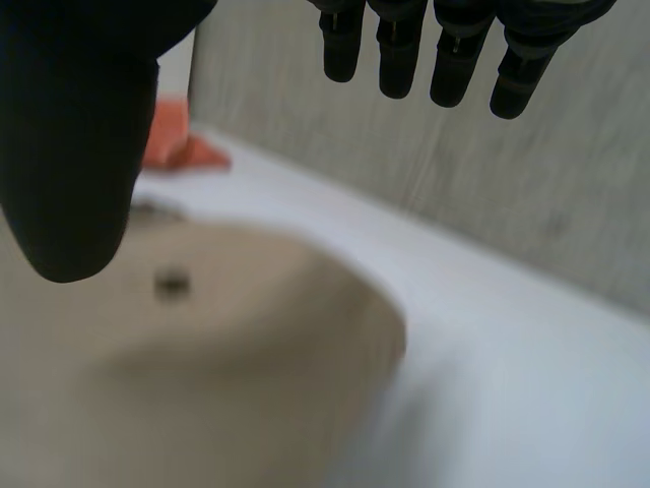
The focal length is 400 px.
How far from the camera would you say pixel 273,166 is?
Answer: The camera is 75.4 centimetres from pixel 273,166.
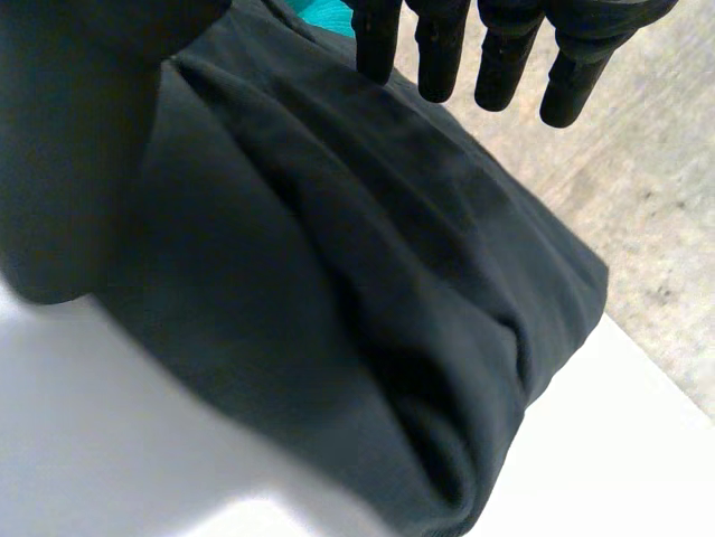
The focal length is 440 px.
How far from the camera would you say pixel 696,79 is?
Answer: The camera is 57.1 centimetres from pixel 696,79.
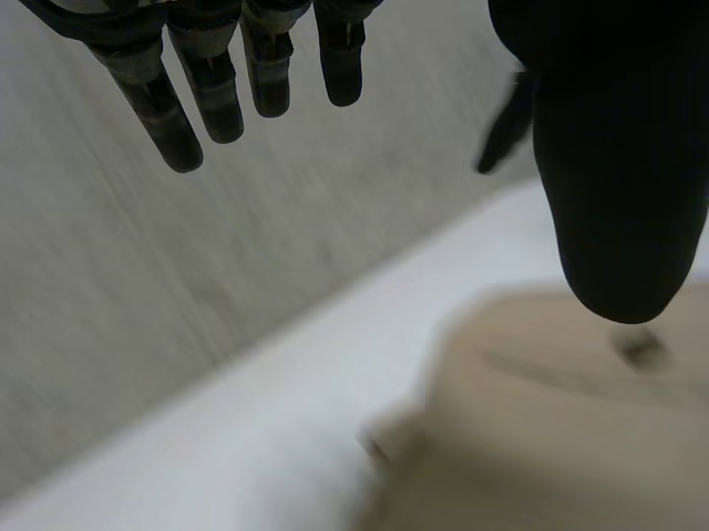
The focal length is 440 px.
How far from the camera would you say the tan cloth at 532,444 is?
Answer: The camera is 27.8 centimetres from the tan cloth at 532,444.
